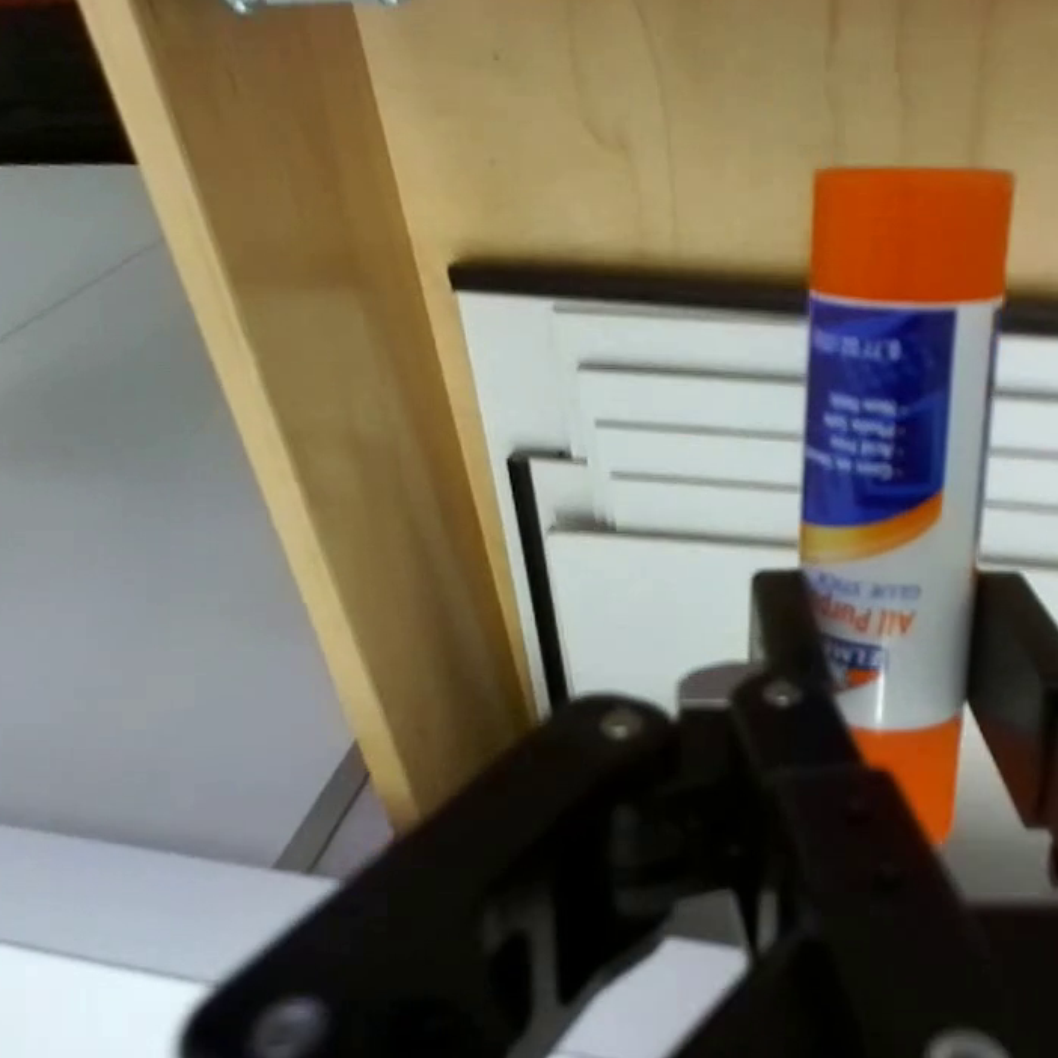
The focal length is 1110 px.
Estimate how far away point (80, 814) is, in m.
0.403
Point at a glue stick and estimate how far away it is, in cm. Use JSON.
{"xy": [908, 222], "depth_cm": 14.1}
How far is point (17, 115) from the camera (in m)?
1.132
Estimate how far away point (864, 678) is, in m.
0.160
